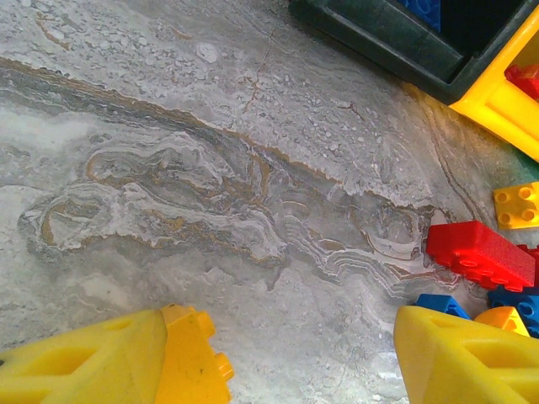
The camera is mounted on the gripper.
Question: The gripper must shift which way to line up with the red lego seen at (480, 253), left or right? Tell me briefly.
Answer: Right.

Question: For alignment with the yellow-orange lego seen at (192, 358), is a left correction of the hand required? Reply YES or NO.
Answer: YES

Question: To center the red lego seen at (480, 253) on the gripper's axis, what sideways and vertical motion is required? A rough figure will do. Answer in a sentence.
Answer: Shift 0.11 m right and 0.03 m down.

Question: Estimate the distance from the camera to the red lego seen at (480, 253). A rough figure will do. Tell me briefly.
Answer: 0.18 m or so.

